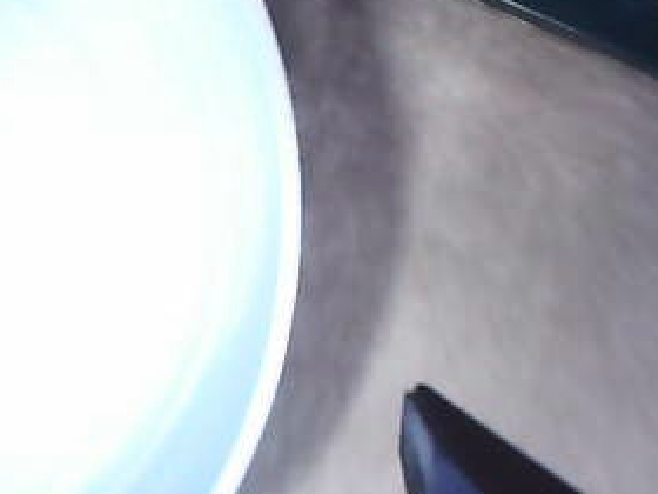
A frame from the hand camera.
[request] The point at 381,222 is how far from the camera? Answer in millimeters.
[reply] About 200 mm from the camera.
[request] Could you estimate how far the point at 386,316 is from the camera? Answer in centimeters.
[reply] About 20.0 cm.
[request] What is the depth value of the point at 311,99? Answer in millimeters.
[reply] 203 mm, roughly.
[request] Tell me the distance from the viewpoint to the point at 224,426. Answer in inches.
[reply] Its depth is about 7.6 in.
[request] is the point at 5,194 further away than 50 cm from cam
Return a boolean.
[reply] False
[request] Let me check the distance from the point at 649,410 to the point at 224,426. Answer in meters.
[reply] I get 0.072 m.
